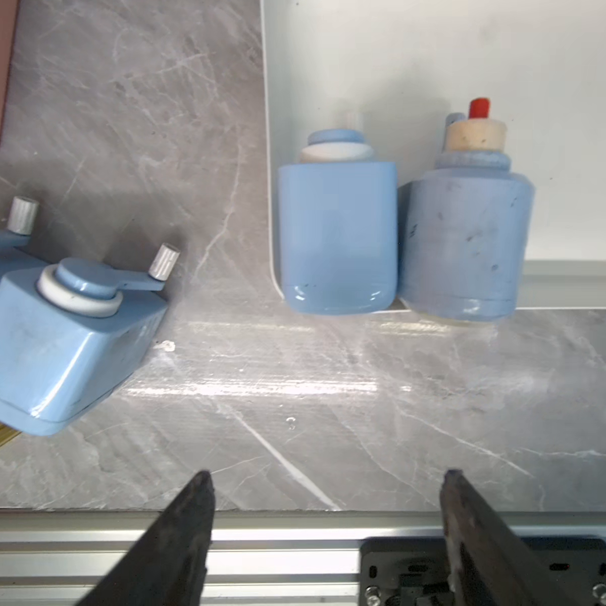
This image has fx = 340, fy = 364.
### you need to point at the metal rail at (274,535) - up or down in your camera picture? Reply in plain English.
Down, in the camera frame.

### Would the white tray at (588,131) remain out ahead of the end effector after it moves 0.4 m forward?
No.

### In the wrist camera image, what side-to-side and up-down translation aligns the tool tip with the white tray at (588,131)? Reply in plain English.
0.16 m to the right and 0.08 m up in the end effector's frame.

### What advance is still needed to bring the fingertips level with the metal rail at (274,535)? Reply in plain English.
Around 0.10 m to go.

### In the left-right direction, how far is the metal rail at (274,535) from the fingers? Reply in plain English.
Around 0.04 m to the left.

